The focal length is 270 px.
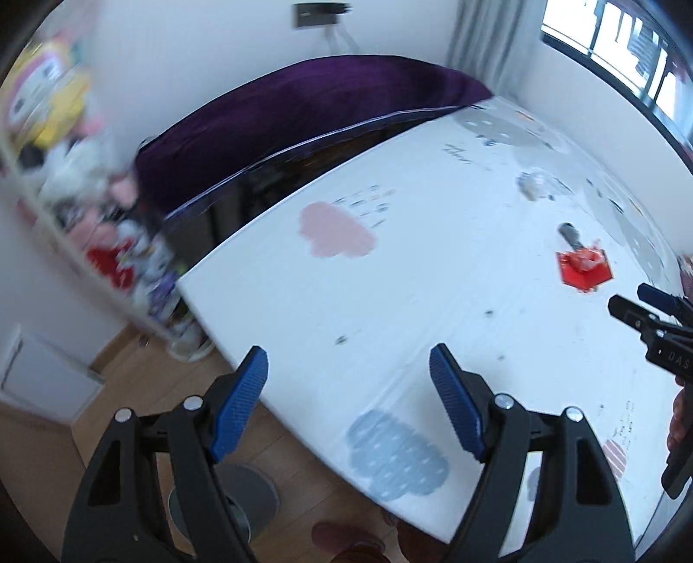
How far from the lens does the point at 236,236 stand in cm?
45.3

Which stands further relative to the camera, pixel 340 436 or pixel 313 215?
pixel 313 215

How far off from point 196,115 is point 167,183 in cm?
22.5

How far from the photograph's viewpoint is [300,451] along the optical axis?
0.679 metres

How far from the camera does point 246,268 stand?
16.51 inches

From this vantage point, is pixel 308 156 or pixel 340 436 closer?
pixel 340 436

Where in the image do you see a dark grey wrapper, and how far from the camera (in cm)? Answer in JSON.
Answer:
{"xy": [569, 234], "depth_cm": 47.9}

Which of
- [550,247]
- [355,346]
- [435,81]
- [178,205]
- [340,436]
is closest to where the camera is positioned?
[340,436]

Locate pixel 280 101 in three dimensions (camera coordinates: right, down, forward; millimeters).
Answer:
(-152, -404, 484)

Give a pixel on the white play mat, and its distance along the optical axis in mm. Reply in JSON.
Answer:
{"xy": [411, 277], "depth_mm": 422}

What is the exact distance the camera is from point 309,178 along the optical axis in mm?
616

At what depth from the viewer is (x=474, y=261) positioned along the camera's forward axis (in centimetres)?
44.4

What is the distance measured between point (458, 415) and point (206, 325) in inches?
15.19

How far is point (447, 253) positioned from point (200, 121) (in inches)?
23.73

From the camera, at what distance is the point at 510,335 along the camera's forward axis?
375 millimetres

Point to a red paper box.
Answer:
[584, 270]

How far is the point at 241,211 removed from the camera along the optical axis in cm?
54.3

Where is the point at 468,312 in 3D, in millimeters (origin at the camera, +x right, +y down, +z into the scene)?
(194, 51, 394)

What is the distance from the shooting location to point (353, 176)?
54.7 centimetres

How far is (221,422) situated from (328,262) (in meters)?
0.371
